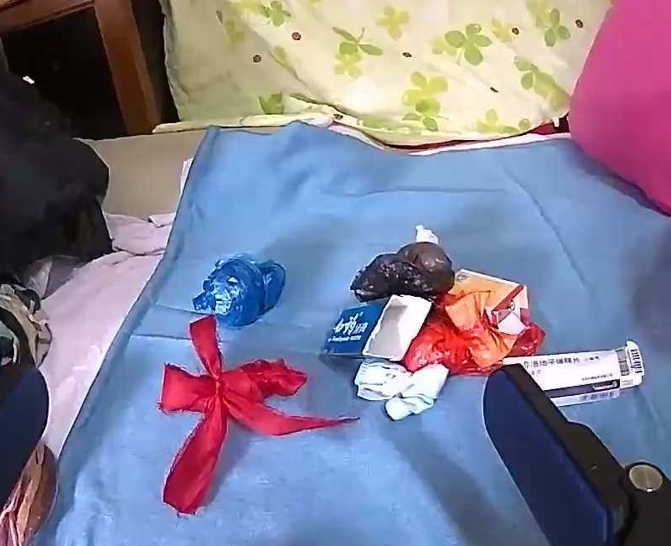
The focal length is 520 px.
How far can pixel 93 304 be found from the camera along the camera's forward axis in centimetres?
62.9

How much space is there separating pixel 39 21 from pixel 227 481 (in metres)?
1.057

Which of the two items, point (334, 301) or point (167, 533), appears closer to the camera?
point (167, 533)

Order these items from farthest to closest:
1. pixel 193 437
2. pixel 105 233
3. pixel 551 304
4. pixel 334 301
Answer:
pixel 105 233, pixel 334 301, pixel 551 304, pixel 193 437

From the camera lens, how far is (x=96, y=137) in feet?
3.530

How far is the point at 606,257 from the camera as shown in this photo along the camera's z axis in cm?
56.0

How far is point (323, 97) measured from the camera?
3.308 feet

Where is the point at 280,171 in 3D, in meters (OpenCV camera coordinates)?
(-0.086, -0.159, 0.792)

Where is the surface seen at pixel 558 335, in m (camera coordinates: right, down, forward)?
(0.221, 0.065, 0.473)

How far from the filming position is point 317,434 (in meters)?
0.423

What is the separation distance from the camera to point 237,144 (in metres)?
0.821

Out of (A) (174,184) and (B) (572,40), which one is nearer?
(A) (174,184)

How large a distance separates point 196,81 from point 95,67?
256mm

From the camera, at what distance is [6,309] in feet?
1.789

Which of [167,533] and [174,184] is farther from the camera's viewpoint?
[174,184]

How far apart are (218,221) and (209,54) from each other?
574 mm

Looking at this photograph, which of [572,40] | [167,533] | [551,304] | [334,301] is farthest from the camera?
[572,40]

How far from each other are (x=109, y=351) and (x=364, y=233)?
1.175ft

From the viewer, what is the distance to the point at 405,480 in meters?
0.373

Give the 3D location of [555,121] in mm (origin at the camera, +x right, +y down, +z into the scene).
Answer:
(476, -304, 985)

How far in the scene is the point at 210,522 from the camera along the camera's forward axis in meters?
0.361

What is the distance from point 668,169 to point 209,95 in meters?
0.998

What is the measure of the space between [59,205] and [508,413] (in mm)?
617
